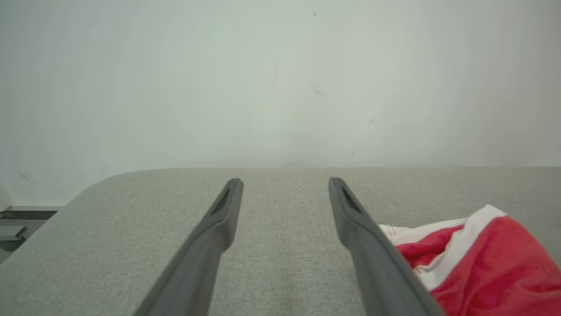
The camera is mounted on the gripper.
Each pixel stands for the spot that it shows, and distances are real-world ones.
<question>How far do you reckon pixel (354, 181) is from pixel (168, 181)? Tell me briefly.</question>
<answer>Pixel (354, 181) and pixel (168, 181) are 28.7 cm apart.</answer>
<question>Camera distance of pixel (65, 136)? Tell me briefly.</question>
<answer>Looking through the camera, pixel (65, 136) is about 55.8 cm away.</answer>
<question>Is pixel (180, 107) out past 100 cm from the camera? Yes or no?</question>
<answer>no</answer>
